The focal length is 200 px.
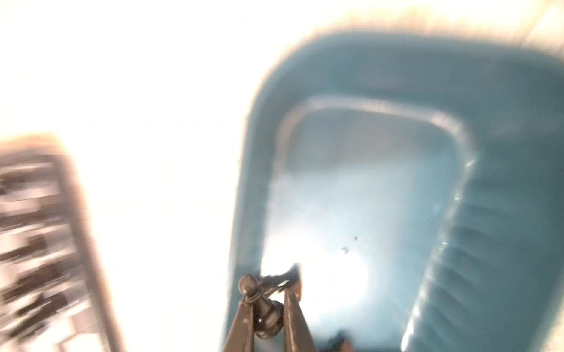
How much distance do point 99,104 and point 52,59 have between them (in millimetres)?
63

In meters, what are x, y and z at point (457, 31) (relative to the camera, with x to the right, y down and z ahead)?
(0.124, -0.096, 0.160)

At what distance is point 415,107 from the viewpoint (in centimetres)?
16.5

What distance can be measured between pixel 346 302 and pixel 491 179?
0.137 m

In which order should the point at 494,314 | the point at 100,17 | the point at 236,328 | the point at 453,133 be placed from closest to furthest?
the point at 236,328, the point at 494,314, the point at 453,133, the point at 100,17

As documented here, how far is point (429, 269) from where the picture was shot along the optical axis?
0.169 metres

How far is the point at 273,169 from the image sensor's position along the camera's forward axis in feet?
0.587

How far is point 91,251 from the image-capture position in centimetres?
19.1

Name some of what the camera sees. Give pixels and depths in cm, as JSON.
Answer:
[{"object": "black pawn", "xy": [265, 316], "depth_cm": 7.3}]

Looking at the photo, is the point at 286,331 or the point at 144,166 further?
the point at 144,166

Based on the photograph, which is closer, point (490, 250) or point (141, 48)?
point (490, 250)

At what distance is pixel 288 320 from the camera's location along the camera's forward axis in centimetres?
7.1

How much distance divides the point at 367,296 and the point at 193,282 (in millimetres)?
167

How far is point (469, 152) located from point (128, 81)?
292 mm

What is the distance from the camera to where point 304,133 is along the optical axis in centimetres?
17.4

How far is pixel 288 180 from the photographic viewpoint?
7.02 inches

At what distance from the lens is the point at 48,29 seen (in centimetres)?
19.0

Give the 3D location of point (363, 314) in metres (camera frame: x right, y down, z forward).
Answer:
(0.073, 0.116, 0.178)
